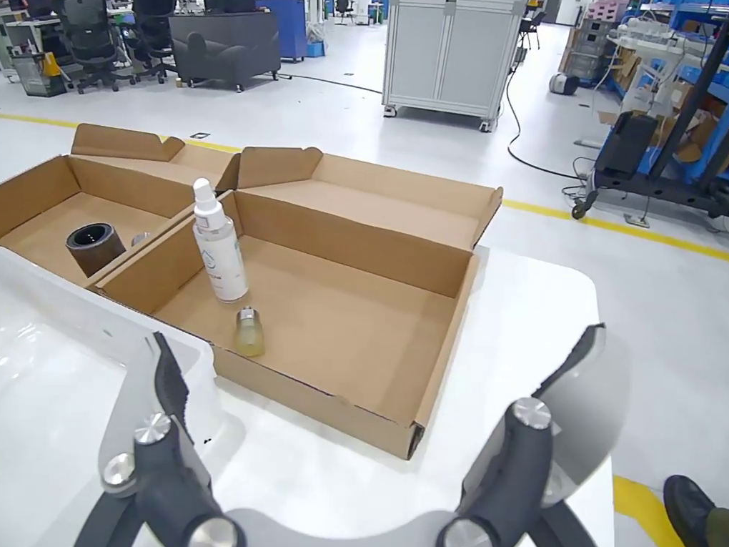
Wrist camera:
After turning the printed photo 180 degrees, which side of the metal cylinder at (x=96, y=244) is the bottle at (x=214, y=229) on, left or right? left
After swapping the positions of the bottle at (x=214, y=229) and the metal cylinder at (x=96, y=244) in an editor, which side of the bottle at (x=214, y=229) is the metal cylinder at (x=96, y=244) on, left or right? right
